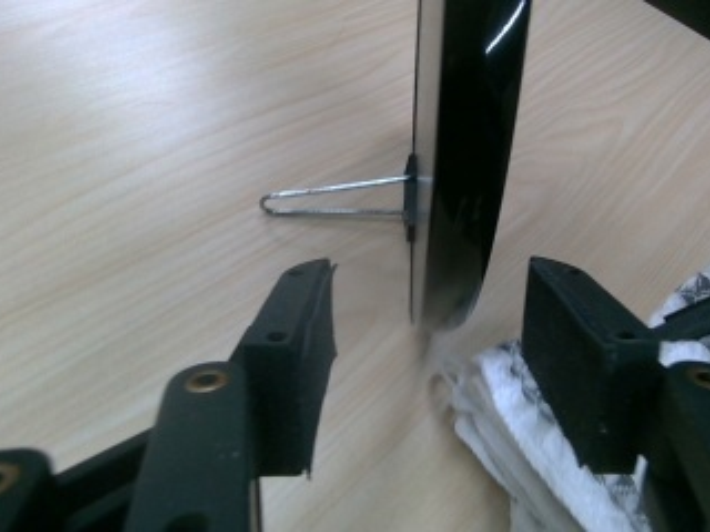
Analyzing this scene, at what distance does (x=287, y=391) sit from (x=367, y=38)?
12.43 inches

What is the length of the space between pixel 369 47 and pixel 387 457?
267mm

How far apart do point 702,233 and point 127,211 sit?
31.5 centimetres

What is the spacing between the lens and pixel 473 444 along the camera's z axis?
0.597 feet

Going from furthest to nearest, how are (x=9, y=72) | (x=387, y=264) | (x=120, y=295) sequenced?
(x=9, y=72), (x=387, y=264), (x=120, y=295)

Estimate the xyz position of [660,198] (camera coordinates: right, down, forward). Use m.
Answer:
(0.188, -0.042, 0.285)

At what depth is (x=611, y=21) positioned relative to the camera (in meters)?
0.40

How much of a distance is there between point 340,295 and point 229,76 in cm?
16.1

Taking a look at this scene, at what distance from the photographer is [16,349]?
0.614ft

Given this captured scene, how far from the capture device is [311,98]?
290 millimetres

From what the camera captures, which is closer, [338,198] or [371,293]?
[371,293]

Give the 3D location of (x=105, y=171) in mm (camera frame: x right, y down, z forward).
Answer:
(-120, -46, 239)

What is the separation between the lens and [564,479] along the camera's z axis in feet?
0.48

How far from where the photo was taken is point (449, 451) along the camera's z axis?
186 millimetres

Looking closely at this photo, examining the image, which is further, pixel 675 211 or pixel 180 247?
pixel 675 211

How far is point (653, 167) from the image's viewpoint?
0.30 m

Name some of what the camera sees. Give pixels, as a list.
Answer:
- wire stand (338, 200)

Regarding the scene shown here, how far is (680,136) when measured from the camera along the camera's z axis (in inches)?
12.78
